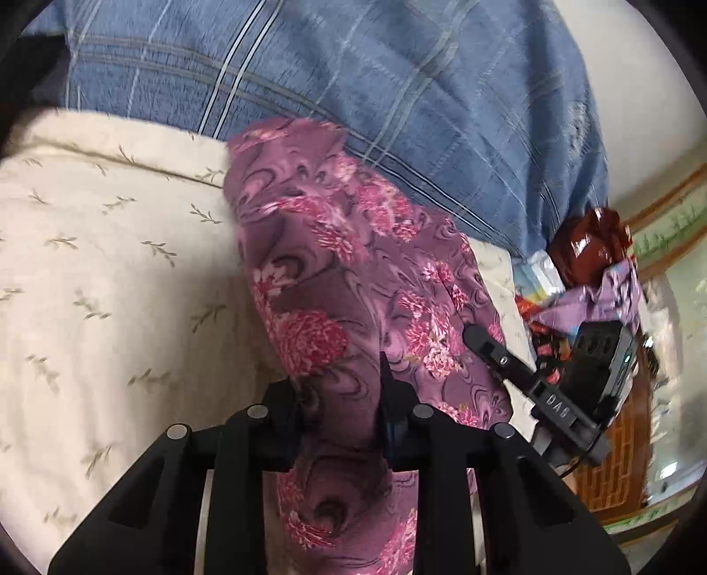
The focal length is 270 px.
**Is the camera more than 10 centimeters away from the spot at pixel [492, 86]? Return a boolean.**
true

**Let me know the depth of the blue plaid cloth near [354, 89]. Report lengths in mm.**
About 205 millimeters from the camera.

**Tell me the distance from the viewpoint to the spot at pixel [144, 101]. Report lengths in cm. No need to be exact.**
Its depth is about 14 centimeters.

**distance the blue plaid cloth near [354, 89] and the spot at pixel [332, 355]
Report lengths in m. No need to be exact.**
Approximately 0.24 meters.

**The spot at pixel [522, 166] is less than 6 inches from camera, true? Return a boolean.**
false

